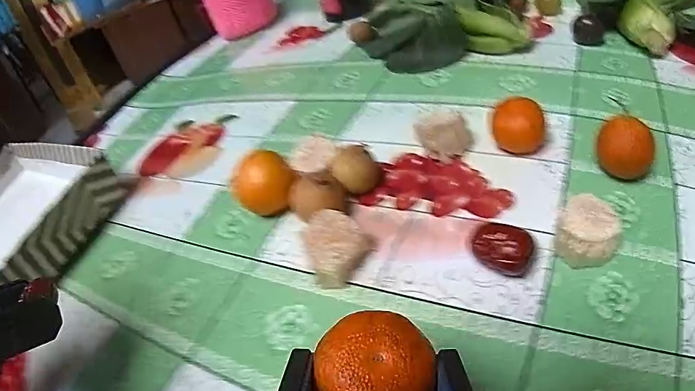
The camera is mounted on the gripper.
Does the orange at [372, 362] miss out on being the less distant of it and the red date from the lens?
a. no b. yes
a

If this photo were mirrored horizontally, would the orange at [372, 362] appear to the left or right of the red date?
a. right b. left
a

Interpolating halfway from the red date toward the orange at [372, 362], is the new point to the right or left of where you started?
a. left b. right
a

